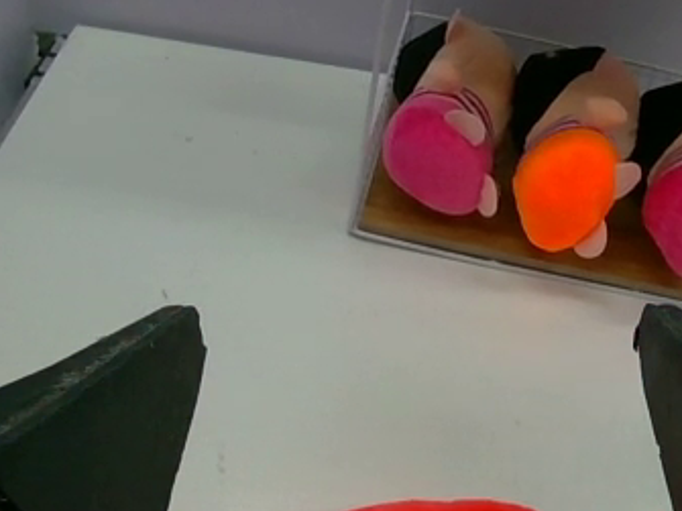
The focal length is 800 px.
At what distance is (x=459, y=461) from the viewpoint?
0.48 metres

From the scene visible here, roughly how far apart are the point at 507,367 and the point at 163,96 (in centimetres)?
36.7

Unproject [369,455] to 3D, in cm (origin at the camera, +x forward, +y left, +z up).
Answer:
(47.5, -1.8, -11.7)

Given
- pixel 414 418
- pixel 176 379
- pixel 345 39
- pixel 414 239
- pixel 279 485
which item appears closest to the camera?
pixel 176 379

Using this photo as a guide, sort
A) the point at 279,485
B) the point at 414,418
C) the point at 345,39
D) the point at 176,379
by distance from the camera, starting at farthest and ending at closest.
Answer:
the point at 345,39, the point at 414,418, the point at 279,485, the point at 176,379

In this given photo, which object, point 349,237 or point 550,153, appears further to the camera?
point 349,237

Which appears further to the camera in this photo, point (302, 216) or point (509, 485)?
point (302, 216)

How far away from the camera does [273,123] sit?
2.215 ft

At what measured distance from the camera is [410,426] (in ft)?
1.61

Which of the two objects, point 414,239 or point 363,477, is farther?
point 414,239

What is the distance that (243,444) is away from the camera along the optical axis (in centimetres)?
47.4

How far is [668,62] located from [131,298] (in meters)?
0.51

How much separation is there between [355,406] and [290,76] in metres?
0.34

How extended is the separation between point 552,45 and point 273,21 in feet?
0.82

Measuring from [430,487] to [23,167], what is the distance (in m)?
0.38

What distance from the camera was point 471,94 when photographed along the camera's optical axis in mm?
565

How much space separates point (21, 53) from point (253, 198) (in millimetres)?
278

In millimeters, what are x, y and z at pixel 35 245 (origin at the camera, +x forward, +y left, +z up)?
(564, 202, 7)

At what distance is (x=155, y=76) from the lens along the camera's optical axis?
70.1 centimetres

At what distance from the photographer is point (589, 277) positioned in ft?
1.90

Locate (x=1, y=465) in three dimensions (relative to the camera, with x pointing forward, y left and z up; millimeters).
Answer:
(90, 36, -22)

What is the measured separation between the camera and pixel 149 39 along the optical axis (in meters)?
0.74

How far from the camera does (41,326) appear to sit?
1.704 feet
